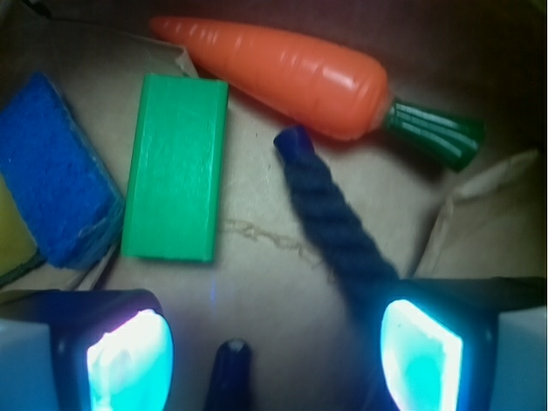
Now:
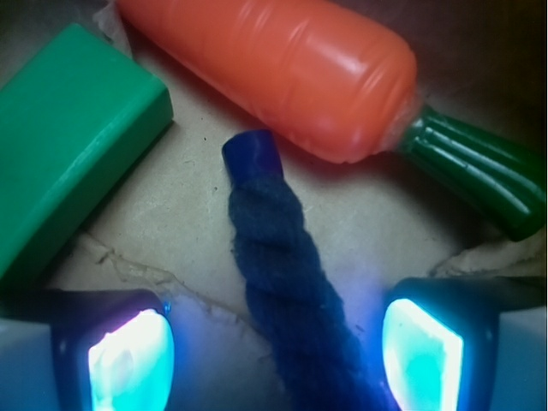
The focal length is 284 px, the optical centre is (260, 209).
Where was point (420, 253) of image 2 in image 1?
[405, 189]
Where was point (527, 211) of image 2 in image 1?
[461, 152]
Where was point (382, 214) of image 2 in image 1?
[378, 168]
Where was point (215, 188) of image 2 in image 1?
[269, 166]
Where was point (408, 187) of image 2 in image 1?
[392, 149]
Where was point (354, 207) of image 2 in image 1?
[360, 166]
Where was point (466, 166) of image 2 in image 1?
[422, 132]
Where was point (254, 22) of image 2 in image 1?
[289, 62]
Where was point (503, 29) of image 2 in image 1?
[444, 37]
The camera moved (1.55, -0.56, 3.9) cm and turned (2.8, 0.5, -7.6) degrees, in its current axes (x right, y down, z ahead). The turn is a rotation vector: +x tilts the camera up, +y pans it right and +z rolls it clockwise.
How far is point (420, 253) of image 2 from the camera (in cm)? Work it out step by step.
In image 1: (405, 189)
Lens distortion: small
With the camera's turn undone = (405, 189) rotated by (-2.8, -0.5, 7.6) degrees = (402, 222)
Shift in y = 222 − 253 = -31 px
Pixels from centre = 222 − 209 = 13 px
Depth = (focal length × move down − pixels from centre × move ahead) ÷ shift = (284 × (-0.56) − 13 × 3.9) ÷ (-31) = (-159.04 − 50.7) ÷ (-31) = -209.74 ÷ (-31) = 6.8 cm
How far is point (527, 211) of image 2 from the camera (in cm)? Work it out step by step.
In image 1: (461, 152)
Lens distortion: too large to triangulate
Depth ≈ 4.5 cm
